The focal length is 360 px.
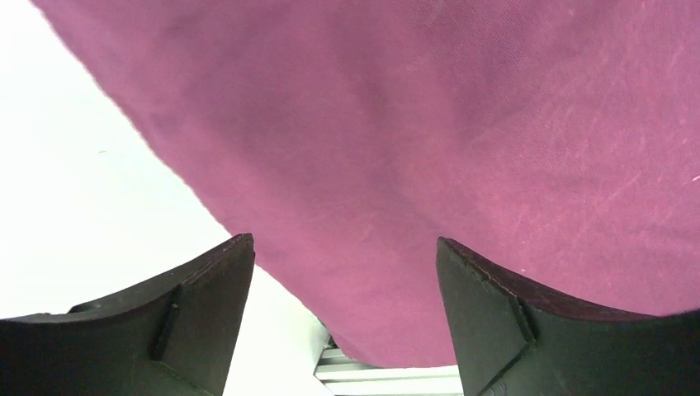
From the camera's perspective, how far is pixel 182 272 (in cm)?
9.9

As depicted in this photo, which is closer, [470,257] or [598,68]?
[470,257]

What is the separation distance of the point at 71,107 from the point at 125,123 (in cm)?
3.8

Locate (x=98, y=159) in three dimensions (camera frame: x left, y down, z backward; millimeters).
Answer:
(179, -29, -252)

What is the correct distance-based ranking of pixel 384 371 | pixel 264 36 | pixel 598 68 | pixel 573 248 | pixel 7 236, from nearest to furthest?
pixel 598 68, pixel 264 36, pixel 573 248, pixel 7 236, pixel 384 371

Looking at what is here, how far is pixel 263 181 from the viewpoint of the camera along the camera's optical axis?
0.230m

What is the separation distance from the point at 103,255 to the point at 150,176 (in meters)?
0.071

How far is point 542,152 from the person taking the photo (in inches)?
6.60

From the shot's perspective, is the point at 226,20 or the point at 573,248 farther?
the point at 573,248

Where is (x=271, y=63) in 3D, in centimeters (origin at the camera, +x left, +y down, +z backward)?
(4.0, -6.9, -18.0)

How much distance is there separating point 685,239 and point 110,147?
0.351 m

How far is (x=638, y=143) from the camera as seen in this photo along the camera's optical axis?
0.503 ft

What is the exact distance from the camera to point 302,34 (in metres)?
0.167

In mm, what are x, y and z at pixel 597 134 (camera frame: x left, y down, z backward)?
(-109, -29, -156)

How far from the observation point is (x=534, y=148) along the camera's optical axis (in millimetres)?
168

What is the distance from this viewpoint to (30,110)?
0.752 feet

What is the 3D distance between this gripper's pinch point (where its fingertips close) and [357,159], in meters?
0.065

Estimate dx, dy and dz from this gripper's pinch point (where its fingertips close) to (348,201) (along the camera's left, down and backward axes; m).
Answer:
(-0.002, -0.017, -0.070)

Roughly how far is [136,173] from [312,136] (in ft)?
0.500

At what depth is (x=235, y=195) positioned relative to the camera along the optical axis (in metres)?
0.246

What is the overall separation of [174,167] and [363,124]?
14.3 centimetres

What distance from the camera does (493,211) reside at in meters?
0.195

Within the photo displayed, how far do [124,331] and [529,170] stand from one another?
0.175 metres

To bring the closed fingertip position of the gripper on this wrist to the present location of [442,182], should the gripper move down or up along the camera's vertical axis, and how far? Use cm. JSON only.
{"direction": "up", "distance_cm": 2.7}

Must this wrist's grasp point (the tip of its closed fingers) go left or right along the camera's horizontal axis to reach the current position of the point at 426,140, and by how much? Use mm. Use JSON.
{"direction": "right", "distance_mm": 41}

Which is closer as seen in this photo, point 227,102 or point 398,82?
point 398,82

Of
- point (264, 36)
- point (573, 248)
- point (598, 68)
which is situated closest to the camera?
point (598, 68)
